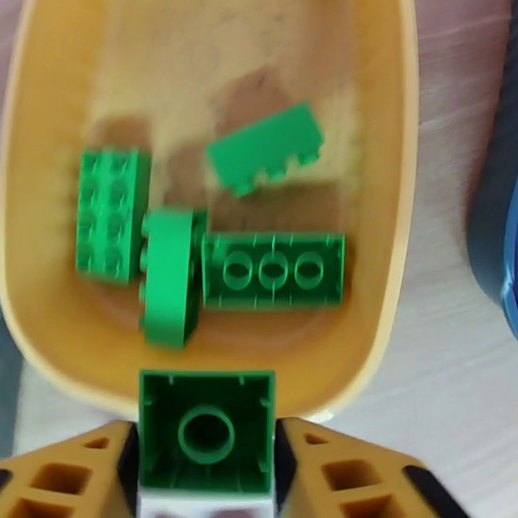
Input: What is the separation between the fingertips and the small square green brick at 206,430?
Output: 0.2 cm
